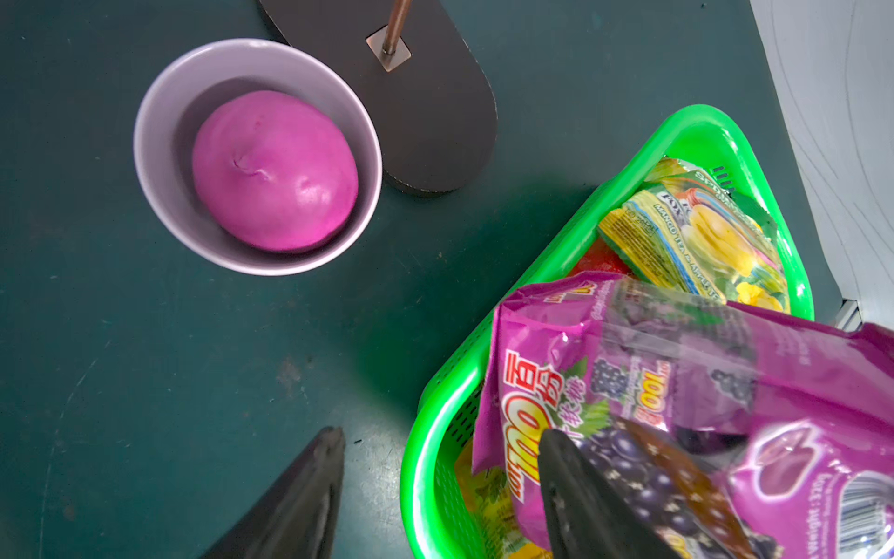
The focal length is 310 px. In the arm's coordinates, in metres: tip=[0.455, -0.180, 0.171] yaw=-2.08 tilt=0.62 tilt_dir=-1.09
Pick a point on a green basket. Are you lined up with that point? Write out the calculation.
Green basket: at (700, 136)
Spot straight below the gripper: (367, 349)
Error right in the image ~ 0.249 m
Error up in the image ~ 0.157 m
Image right, in the arm's axes = (cos(yaw), sin(yaw)) = (cos(-2.08), sin(-2.08)) = (-0.487, -0.873)
Image up, in the arm's axes = (-sin(yaw), cos(yaw)) = (0.873, -0.487)
Move = error right * image right + error up * image up = 0.249 * (-0.487, -0.873) + 0.157 * (0.873, -0.487) = (0.016, -0.294) m
New position = tip + move = (0.455, -0.180) + (0.016, -0.294) = (0.471, -0.474) m
Distance to move = sqrt(0.016**2 + (-0.294)**2) = 0.294 m
Lined up (within 0.02 m)? 0.294 >= 0.02, so no
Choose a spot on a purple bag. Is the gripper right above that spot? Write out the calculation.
Purple bag: at (603, 344)
Spot straight below the gripper: (367, 349)
Error right in the image ~ 0.089 m
Error up in the image ~ 0.020 m
Image right, in the arm's axes = (cos(yaw), sin(yaw)) = (cos(-2.08), sin(-2.08)) = (-0.487, -0.873)
Image up, in the arm's axes = (-sin(yaw), cos(yaw)) = (0.873, -0.487)
Move = error right * image right + error up * image up = 0.089 * (-0.487, -0.873) + 0.020 * (0.873, -0.487) = (-0.026, -0.087) m
New position = tip + move = (0.455, -0.180) + (-0.026, -0.087) = (0.429, -0.267) m
Distance to move = sqrt((-0.026)**2 + (-0.087)**2) = 0.091 m
Lined up (within 0.02 m)? 0.091 >= 0.02, so no
